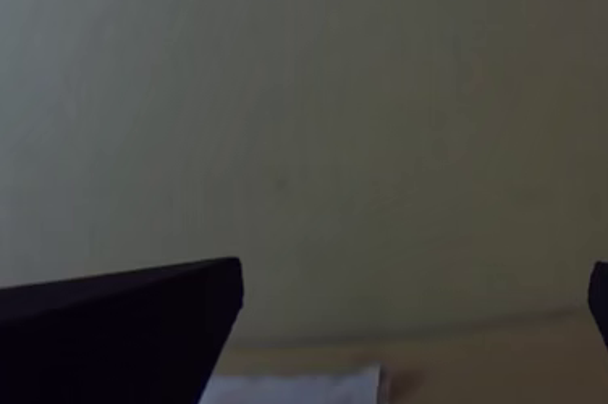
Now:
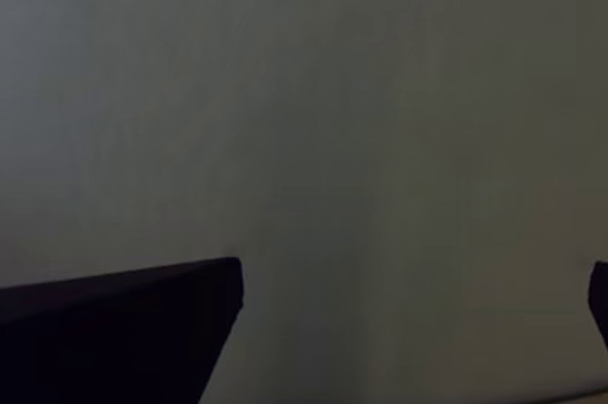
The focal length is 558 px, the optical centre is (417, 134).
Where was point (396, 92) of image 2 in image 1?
[399, 64]
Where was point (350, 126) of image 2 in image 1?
[370, 85]
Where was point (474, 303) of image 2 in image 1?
[452, 223]
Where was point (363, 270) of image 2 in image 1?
[374, 192]
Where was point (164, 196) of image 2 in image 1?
[244, 134]
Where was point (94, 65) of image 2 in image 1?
[212, 43]
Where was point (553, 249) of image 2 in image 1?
[506, 180]
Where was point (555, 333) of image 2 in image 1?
[516, 257]
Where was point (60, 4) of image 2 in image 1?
[195, 4]
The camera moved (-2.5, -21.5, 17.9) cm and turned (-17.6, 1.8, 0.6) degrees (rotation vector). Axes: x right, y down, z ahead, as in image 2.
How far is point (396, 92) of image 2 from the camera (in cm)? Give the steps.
Match in image 1: (399, 64)
Lens distortion: small
Corrected for the turn = (399, 64) rotated by (17.6, -1.8, -0.6) degrees = (377, -123)
Parallax in y = -123 - 92 = -215 px
Pixels from centre = -123 - 134 = -257 px
Depth = (focal length × move down - pixels from centre × move ahead) / parallax = (558 × (-21.5) - (-257) × 17.9) / (-215) = (-11997 - (-4600.3)) / (-215) = -7396.7 / (-215) = 34.4 cm
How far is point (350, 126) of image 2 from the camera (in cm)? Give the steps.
Match in image 1: (370, 85)
Lens distortion: small
Corrected for the turn = (370, 85) rotated by (17.6, -1.8, -0.6) degrees = (346, -98)
Parallax in y = -98 - 126 = -224 px
Pixels from centre = -98 - 134 = -232 px
Depth = (focal length × move down - pixels from centre × move ahead) / parallax = (558 × (-21.5) - (-232) × 17.9) / (-224) = (-11997 - (-4152.8)) / (-224) = -7844.2 / (-224) = 35.0 cm
